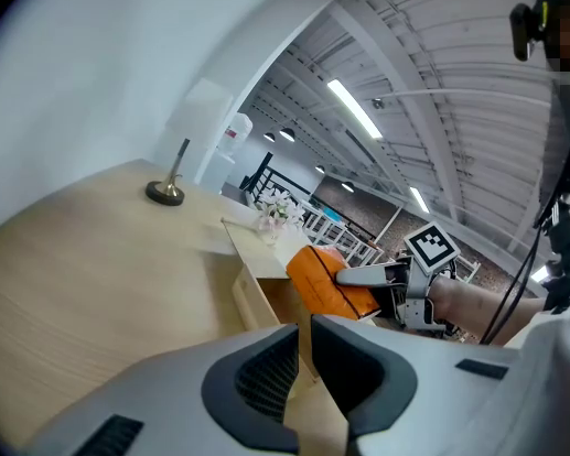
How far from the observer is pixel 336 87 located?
67.59 inches

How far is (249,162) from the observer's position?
504.9cm

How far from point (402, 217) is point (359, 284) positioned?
15.899 feet

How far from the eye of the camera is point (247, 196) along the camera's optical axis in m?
4.17

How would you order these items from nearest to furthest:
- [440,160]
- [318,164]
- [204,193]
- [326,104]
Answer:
[204,193]
[440,160]
[326,104]
[318,164]

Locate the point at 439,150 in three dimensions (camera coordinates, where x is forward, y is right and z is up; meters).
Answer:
(1.822, 2.335, 1.258)

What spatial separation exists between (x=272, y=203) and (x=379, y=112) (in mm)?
3134

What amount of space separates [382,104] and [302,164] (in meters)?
3.50

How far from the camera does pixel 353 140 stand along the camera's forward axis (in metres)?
3.75

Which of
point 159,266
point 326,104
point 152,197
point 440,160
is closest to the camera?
point 159,266

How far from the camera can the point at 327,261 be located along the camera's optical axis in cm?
26.2

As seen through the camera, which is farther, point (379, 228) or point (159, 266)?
point (379, 228)

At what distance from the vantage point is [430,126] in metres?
1.59

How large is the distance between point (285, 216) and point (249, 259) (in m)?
0.25

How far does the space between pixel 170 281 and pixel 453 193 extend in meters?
4.32

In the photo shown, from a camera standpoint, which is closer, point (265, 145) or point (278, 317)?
point (278, 317)

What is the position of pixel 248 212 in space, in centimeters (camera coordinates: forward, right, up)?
(84.5, -18.6, 8.2)

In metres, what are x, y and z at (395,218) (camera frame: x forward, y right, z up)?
(4.013, 3.028, 0.291)

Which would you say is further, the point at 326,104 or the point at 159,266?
the point at 326,104

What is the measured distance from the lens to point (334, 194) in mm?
4907

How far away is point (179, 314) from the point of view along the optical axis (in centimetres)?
22.8

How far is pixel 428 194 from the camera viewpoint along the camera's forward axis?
10.894 feet

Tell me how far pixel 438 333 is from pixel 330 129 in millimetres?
4890
